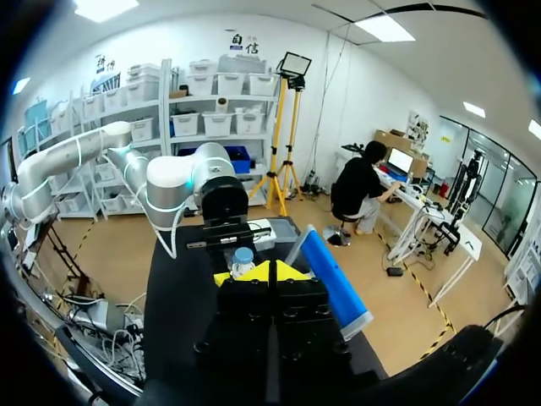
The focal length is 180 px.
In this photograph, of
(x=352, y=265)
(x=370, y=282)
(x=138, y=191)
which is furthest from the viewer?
(x=352, y=265)

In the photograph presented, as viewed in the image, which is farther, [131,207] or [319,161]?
[319,161]

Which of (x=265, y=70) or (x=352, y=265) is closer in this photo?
(x=352, y=265)

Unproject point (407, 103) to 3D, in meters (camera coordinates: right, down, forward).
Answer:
(2.885, -2.047, 2.663)

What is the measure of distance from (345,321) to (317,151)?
8.738 feet

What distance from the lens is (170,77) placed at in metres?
1.210

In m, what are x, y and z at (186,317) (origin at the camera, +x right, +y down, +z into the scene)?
(-0.281, 0.383, 0.425)

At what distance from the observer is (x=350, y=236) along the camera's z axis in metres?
1.996

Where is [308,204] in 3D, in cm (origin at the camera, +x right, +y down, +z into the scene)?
(49.5, 9.3, 258.5)

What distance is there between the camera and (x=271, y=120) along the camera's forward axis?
2105 mm

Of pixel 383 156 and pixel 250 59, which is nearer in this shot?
pixel 383 156

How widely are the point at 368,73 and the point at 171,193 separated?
3.358 meters

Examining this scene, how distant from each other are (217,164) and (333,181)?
9.802 feet

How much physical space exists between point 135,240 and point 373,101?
4.097m

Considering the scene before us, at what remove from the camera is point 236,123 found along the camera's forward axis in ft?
5.538

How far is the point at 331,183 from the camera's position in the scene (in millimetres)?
3048

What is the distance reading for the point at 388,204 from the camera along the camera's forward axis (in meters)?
2.803

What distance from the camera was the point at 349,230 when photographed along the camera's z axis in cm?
210.8

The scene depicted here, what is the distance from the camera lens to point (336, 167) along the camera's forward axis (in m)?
2.961

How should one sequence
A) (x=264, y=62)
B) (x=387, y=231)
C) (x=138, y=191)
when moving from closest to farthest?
(x=138, y=191) < (x=264, y=62) < (x=387, y=231)

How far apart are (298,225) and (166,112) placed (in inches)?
77.38

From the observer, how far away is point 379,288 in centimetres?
133.7

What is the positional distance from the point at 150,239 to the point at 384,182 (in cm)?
266.7
